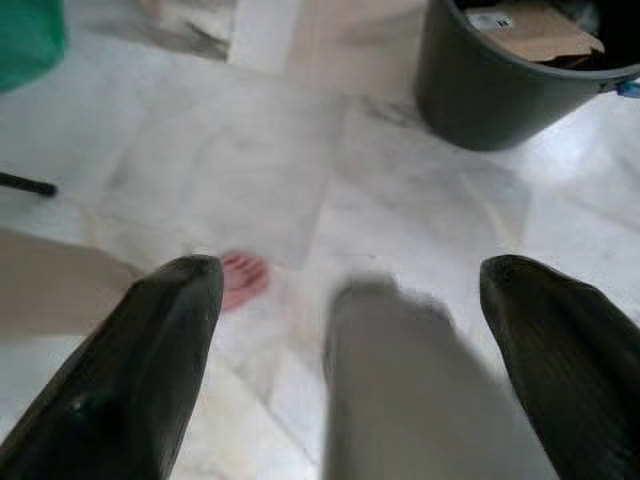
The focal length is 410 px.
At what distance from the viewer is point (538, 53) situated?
419 mm

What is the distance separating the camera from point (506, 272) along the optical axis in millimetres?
91

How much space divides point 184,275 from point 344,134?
2.062 ft

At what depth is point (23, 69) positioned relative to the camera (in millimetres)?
829

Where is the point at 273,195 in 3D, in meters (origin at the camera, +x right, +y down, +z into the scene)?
(-0.082, -0.080, 0.667)

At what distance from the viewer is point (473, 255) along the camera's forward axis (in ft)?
2.088

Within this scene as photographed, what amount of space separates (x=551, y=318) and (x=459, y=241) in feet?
1.946

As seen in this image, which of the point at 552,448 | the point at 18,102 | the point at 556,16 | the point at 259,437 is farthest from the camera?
the point at 18,102

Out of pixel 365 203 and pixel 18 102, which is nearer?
pixel 365 203

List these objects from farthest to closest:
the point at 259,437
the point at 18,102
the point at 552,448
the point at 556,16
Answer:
the point at 18,102 > the point at 259,437 > the point at 556,16 > the point at 552,448

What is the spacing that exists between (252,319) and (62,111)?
1.967ft

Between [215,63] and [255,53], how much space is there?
0.244ft

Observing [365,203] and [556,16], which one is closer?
[556,16]

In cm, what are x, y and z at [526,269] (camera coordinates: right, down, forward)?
(4.3, 0.5, 8.6)

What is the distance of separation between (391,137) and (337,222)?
0.168 m

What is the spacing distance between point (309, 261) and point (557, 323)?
57.9 centimetres

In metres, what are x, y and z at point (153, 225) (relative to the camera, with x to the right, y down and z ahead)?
(-0.286, -0.033, 0.682)

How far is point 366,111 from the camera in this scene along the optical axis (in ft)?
2.233

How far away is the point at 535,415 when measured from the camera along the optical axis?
0.075m

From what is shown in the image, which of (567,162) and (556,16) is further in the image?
(567,162)

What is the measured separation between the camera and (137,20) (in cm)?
78.2

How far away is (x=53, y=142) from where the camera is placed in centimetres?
80.7

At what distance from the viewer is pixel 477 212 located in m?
0.645
